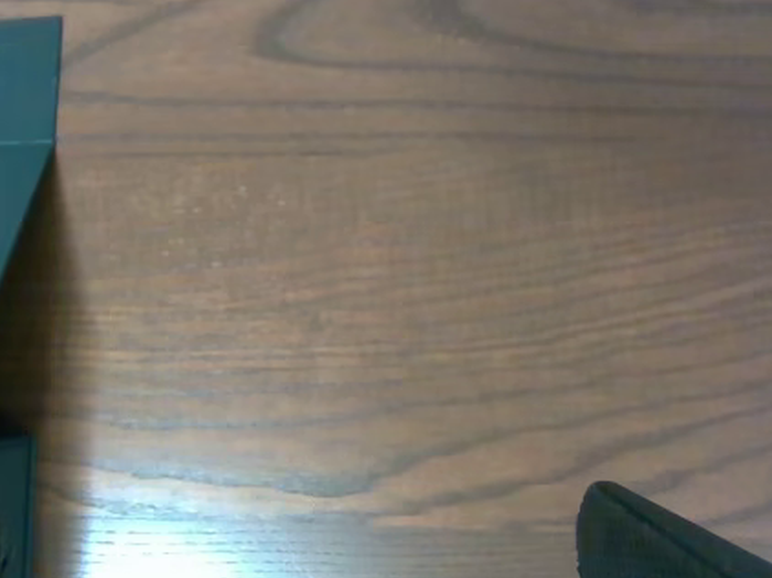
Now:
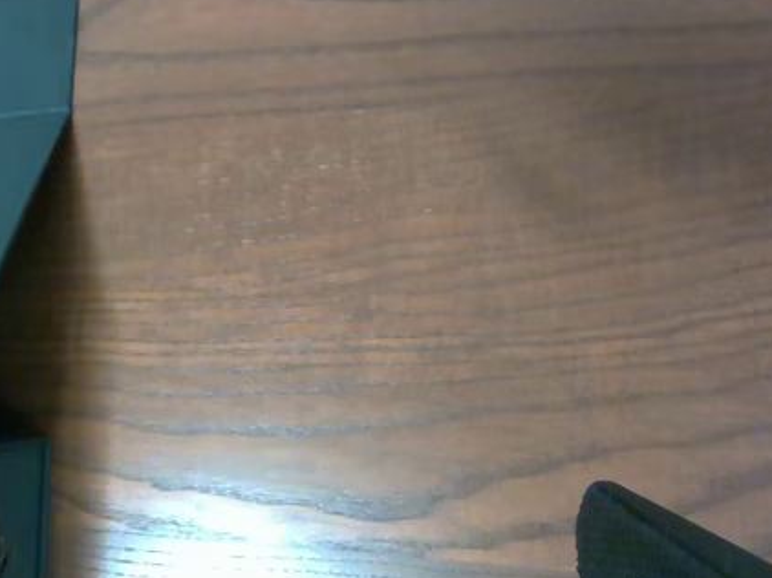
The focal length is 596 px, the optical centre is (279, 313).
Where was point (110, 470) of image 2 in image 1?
[93, 463]
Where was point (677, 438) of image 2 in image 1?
[556, 422]
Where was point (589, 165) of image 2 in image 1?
[493, 210]
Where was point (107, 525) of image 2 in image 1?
[89, 512]
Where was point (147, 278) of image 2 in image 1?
[126, 294]
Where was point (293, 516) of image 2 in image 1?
[257, 496]
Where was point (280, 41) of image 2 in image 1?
[245, 94]
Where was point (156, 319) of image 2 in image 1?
[135, 330]
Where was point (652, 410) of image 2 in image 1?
[538, 401]
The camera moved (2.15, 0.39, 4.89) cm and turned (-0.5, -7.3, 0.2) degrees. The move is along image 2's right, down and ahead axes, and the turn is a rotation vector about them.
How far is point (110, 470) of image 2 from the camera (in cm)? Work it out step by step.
Match in image 1: (93, 463)
Lens distortion: small
Without the rotation = (93, 463) rotated by (0.5, 7.3, -0.2) degrees = (174, 453)
Shift in x = 174 - 110 = 64 px
Pixels from centre = 174 - 279 = -105 px
Depth = (focal length * move right - pixels from centre * move ahead) / shift = (596 * 2.15 - (-105) * 4.89) / 64 = (1281.4 - (-513.45)) / 64 = 1794.85 / 64 = 28.0 cm
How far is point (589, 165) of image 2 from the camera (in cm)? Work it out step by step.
Match in image 1: (493, 210)
Lens distortion: small
Without the rotation = (493, 210) rotated by (0.5, 7.3, -0.2) degrees = (583, 198)
Shift in y = 198 - 165 = 33 px
Pixels from centre = 198 - 313 = -115 px
Depth = (focal length * move down - pixels from centre * move ahead) / shift = (596 * 0.39 - (-115) * 4.89) / 33 = (232.44 - (-562.35)) / 33 = 794.79 / 33 = 24.1 cm
